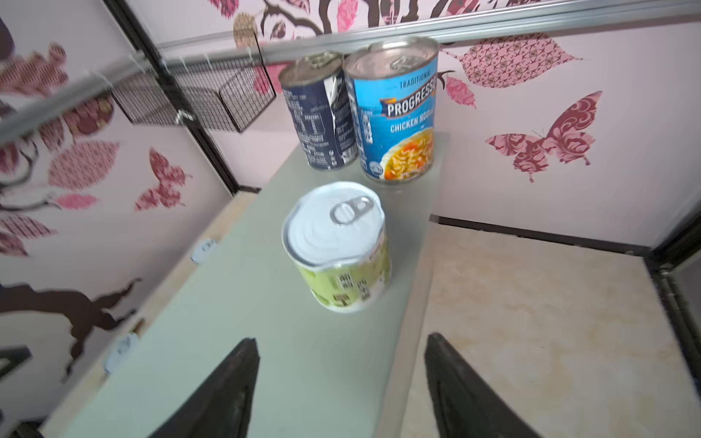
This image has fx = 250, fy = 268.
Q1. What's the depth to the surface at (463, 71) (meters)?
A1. 0.452

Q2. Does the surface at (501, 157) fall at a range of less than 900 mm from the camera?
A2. Yes

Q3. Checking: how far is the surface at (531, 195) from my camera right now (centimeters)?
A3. 56.2

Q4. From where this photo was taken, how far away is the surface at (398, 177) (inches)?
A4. 10.4

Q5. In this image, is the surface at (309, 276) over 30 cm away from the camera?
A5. No

